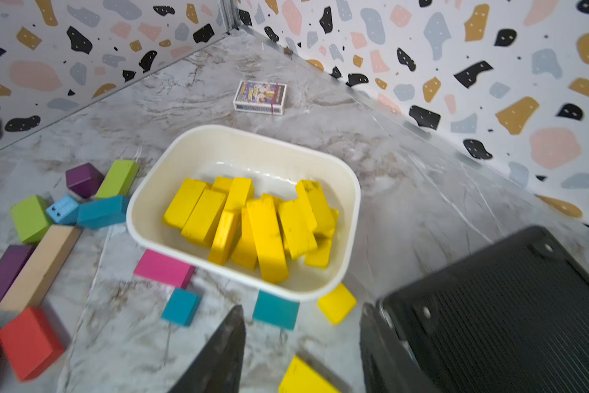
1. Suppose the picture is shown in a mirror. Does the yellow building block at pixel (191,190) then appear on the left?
no
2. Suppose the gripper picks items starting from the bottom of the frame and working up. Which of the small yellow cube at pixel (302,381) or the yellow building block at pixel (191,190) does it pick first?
the small yellow cube
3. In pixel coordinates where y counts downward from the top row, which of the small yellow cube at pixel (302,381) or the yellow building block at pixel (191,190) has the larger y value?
the small yellow cube
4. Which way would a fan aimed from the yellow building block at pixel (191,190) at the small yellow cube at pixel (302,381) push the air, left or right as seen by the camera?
right
